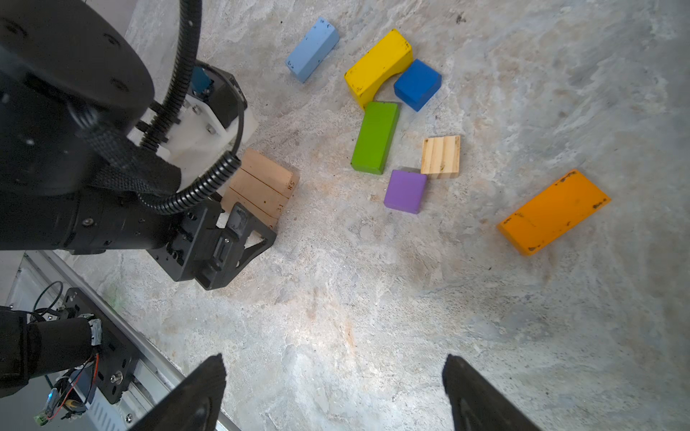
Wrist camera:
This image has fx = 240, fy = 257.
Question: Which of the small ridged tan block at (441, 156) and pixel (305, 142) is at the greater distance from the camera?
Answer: Pixel (305, 142)

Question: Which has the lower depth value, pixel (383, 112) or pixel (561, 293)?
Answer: Pixel (561, 293)

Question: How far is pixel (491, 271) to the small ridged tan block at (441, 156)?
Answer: 95 mm

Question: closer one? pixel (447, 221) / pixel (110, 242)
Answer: Pixel (110, 242)

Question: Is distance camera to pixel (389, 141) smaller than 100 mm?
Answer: No

